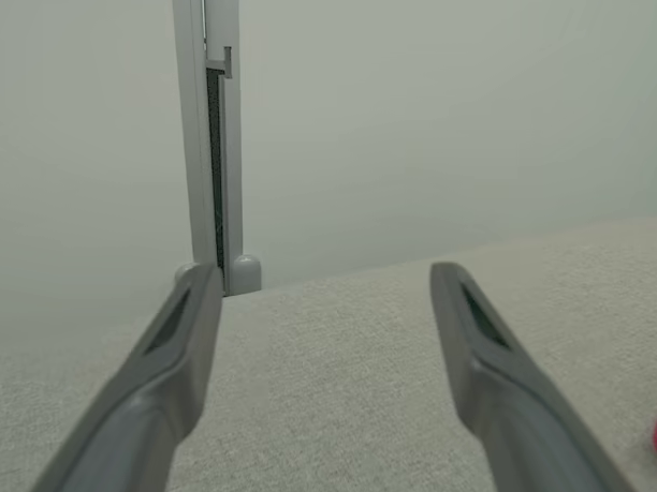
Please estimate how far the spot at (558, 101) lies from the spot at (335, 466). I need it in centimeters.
75.2 centimeters.

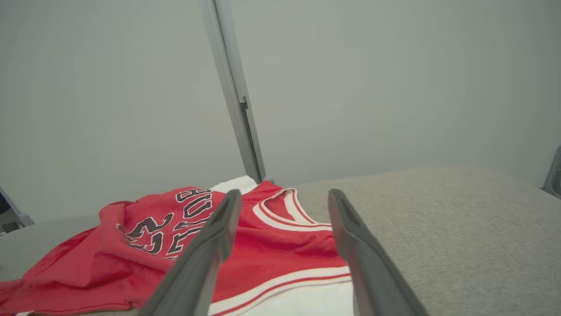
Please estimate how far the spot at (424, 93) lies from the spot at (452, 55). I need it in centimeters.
10.8 centimeters.

